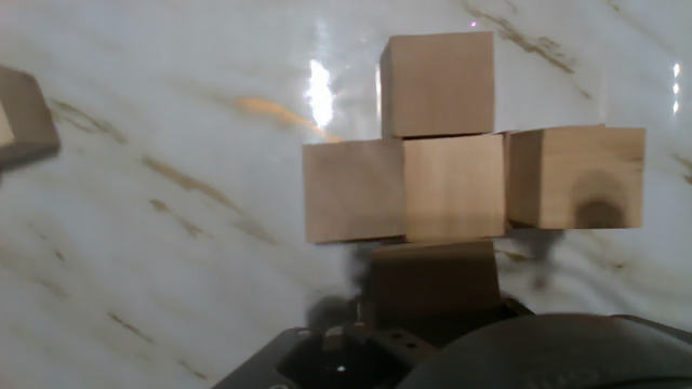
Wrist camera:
Camera distance of the point at <287, 119> (meters)? No need to be exact.
Answer:
0.34 metres.
the depth at the point at <664, 118> (meters)? No need to be exact.
Answer:
About 0.35 metres from the camera.
Is the point at <199, 229> more distant from the camera than 0.8 metres? Answer yes or no.
Answer:
No
Give an estimate of the distance between the point at <664, 118> and the point at <165, 224>. Give it in meters. No need to be exact.
Answer:
It comes to 0.36 metres.
What depth does the camera see the point at <370, 169> at (meters)? No need to be exact.
Answer:
It's roughly 0.28 metres from the lens.
From the viewpoint of this shot, is the point at <504, 260> under 0.5 metres away? Answer yes or no.
Answer:
Yes
